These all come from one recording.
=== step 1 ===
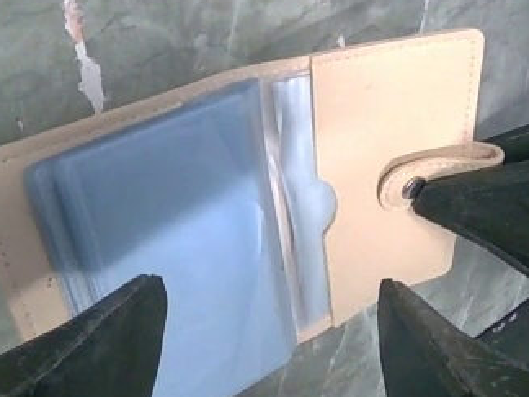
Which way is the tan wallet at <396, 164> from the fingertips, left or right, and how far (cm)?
Roughly 3.2 centimetres right.
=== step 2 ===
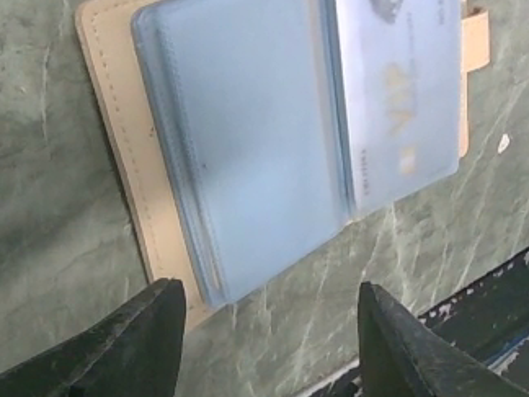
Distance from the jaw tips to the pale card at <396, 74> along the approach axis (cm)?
10.3 centimetres ahead.
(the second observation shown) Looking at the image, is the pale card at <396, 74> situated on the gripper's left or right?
I'm going with right.
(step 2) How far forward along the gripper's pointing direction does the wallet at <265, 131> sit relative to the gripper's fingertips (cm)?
Approx. 6.3 centimetres.
